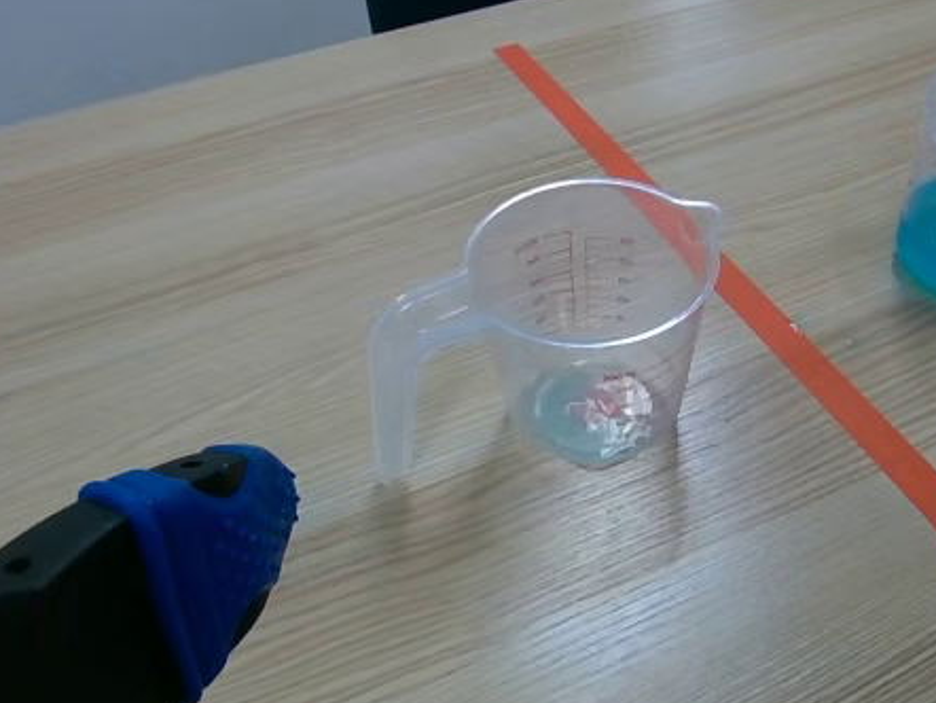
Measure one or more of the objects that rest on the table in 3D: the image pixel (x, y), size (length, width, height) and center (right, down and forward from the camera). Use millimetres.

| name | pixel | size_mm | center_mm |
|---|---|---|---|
| clear plastic measuring cup | [587, 297] | [128, 92, 88] | [31, -4, 340] |

